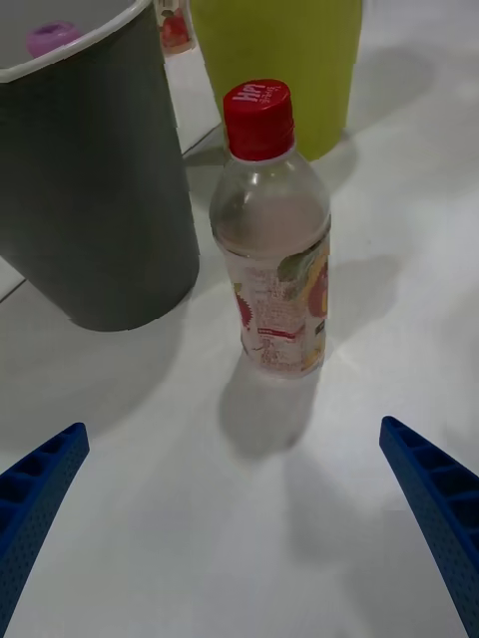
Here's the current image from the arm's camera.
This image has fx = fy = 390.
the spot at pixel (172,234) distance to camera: 0.323 meters
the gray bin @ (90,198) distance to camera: 0.249 meters
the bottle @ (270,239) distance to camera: 0.199 meters
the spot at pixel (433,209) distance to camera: 0.401 meters
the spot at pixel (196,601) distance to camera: 0.240 meters
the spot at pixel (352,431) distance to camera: 0.285 meters
